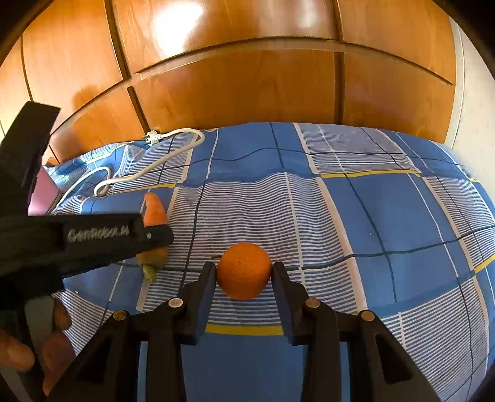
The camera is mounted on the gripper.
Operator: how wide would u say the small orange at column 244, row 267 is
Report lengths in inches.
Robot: 1.3 in
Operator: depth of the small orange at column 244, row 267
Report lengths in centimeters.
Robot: 11.1 cm
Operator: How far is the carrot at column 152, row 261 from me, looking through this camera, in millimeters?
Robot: 141 mm
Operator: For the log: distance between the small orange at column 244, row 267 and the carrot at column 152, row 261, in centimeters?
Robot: 8.2 cm
